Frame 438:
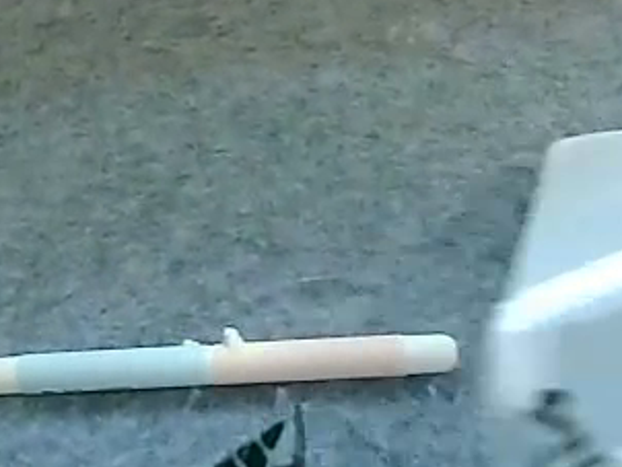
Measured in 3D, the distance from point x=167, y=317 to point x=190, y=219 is 5 centimetres.
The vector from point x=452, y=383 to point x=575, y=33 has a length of 19 centimetres.
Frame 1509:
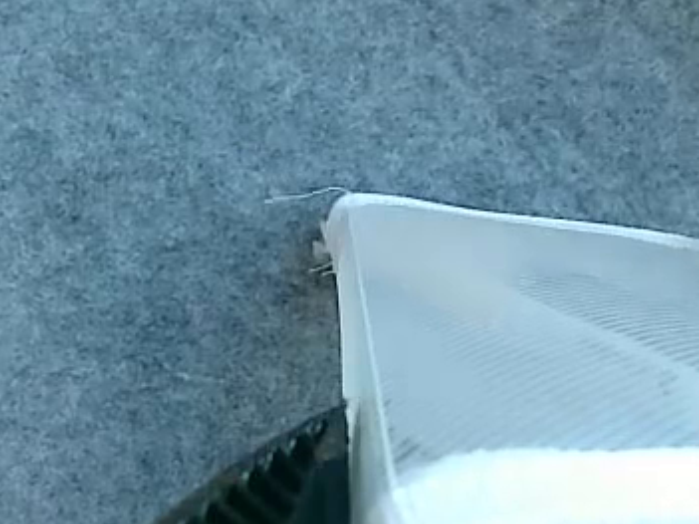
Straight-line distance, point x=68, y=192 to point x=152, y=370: 7 centimetres.
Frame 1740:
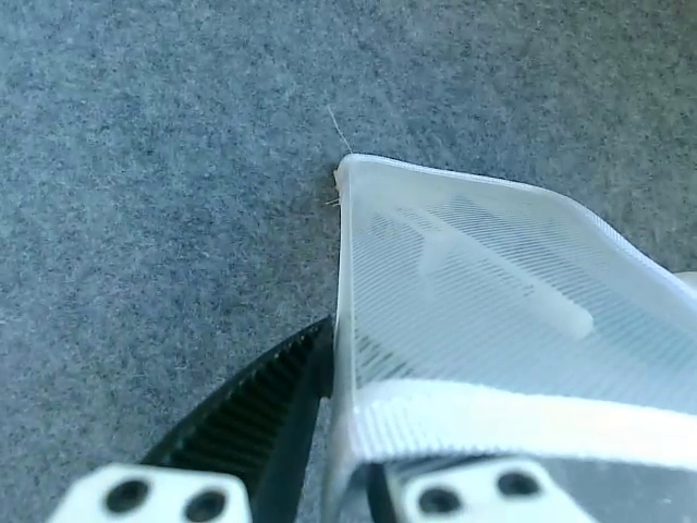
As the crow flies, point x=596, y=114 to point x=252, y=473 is 29 centimetres.
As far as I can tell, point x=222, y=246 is 26 centimetres from the camera.
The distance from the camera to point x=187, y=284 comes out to 26 centimetres.
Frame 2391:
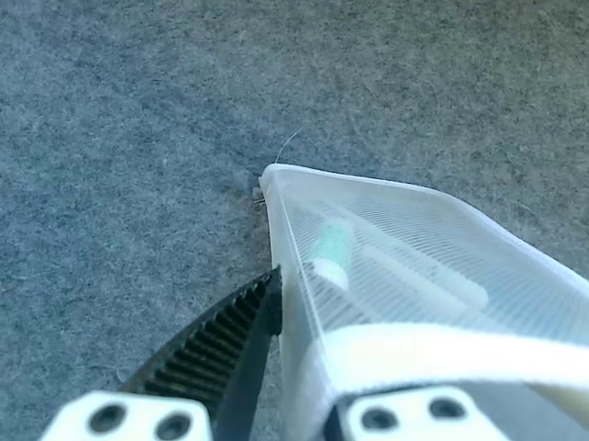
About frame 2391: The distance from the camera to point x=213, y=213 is 27 centimetres.
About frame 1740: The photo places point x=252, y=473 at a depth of 8 centimetres.
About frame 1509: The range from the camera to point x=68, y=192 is 30 centimetres.
